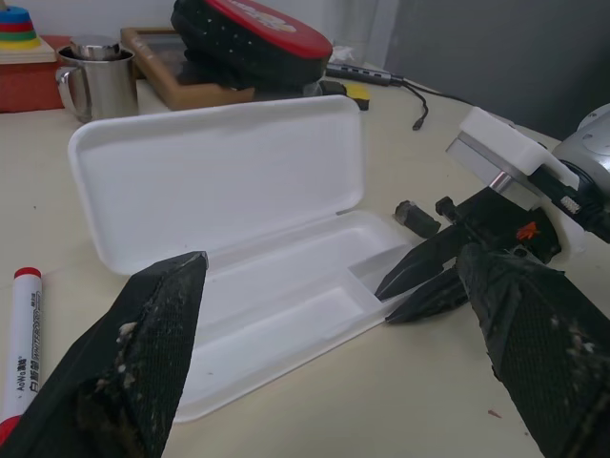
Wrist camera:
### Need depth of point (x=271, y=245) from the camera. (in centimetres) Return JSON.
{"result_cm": 28.3}

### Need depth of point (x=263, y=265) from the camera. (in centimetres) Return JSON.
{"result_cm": 26.6}

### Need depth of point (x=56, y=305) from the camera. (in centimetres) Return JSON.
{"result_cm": 22.1}

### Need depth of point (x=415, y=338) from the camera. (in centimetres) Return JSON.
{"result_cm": 22.4}

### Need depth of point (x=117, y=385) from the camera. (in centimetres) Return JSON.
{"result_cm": 5.6}

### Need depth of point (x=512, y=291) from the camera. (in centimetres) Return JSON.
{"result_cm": 7.8}

